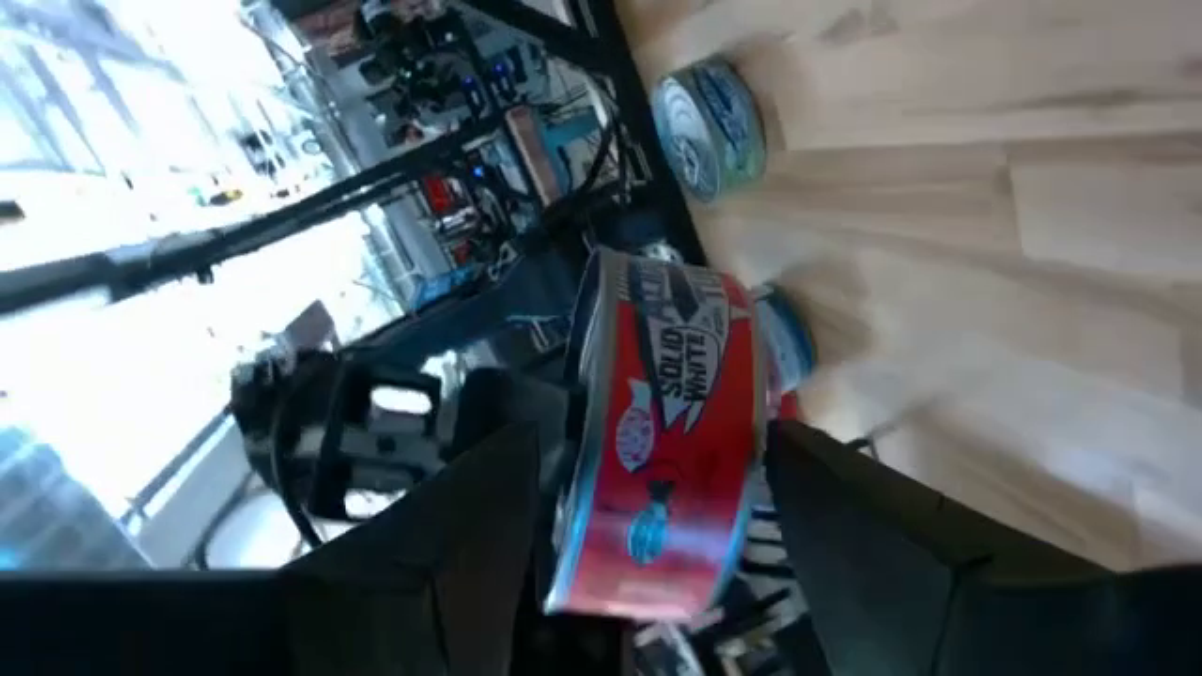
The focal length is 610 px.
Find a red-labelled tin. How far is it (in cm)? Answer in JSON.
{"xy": [665, 350], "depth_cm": 11.7}
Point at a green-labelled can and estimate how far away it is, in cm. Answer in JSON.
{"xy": [703, 104], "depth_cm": 34.9}
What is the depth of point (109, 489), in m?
2.604
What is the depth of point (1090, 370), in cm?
21.6
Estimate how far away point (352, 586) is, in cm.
4.2
